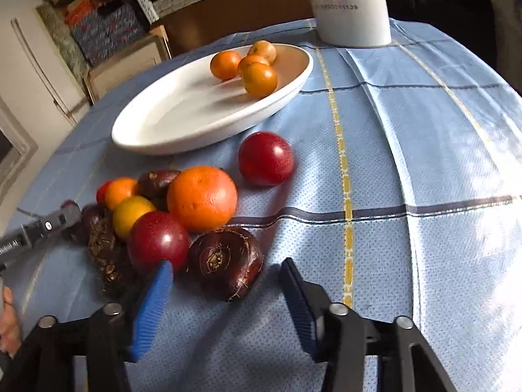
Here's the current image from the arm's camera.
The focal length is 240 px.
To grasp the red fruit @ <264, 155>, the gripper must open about 37 millimetres.
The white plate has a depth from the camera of 288 millimetres.
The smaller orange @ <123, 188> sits 180 millimetres from the camera.
